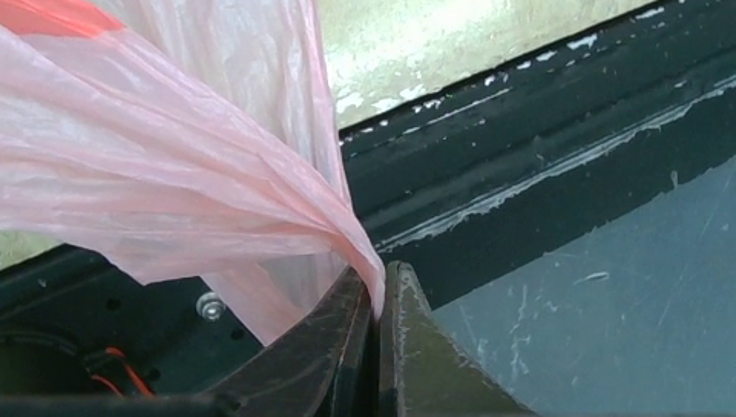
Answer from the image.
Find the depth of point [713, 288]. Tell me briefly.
Around 430mm.

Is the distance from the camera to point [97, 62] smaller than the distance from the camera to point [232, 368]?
yes

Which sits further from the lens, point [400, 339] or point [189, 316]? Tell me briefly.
The farther one is point [189, 316].

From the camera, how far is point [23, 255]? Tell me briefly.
About 279mm.

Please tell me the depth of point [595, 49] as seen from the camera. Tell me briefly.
I'd estimate 333mm.

